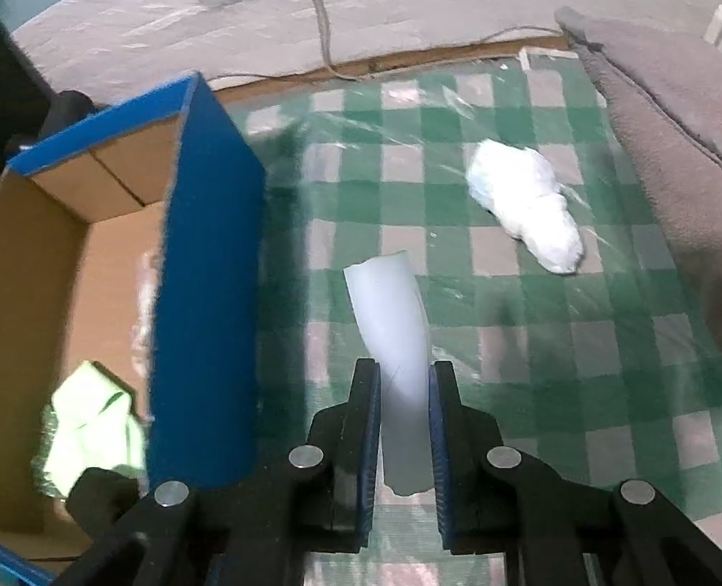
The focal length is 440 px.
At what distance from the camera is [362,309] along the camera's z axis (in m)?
0.13

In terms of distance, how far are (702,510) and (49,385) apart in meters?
0.50

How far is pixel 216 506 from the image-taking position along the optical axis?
7.4 cm

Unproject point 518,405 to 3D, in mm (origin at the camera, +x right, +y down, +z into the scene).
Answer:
(91, 67, 241)

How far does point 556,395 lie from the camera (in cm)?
23.9

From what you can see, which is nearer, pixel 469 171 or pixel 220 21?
pixel 469 171

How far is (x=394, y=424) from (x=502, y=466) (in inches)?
1.92

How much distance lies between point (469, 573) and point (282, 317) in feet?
0.63

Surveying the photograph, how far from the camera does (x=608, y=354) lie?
0.24 m

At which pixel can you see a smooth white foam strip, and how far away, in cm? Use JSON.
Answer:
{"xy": [392, 341], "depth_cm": 12.4}

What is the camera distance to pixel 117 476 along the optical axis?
0.24 m

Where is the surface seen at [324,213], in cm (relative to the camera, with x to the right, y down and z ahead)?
(-2.5, -5.3, 29.3)

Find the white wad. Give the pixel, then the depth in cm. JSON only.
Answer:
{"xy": [528, 203], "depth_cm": 24.8}

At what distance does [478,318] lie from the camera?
0.27m

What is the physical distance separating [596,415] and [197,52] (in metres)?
0.97

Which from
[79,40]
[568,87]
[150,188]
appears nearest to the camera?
[568,87]

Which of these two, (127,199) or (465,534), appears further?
(127,199)

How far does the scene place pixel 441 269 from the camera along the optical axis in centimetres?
27.9

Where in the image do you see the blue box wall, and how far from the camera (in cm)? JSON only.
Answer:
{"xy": [206, 277], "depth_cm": 22.7}

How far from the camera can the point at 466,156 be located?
0.31m
